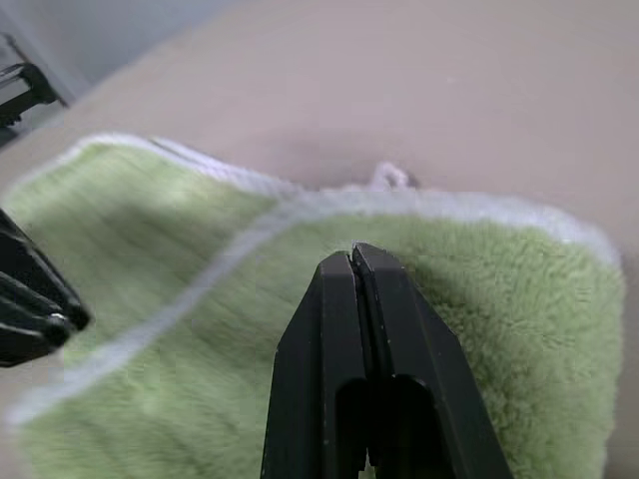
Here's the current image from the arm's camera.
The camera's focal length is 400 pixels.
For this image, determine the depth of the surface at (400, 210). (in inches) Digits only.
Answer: 5.0
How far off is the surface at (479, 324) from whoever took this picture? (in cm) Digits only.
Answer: 8.8
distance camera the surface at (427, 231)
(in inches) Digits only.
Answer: 4.1
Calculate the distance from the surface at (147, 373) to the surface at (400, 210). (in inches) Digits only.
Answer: 3.6
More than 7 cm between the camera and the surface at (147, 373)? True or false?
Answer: true
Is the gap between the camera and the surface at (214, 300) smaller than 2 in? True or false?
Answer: false
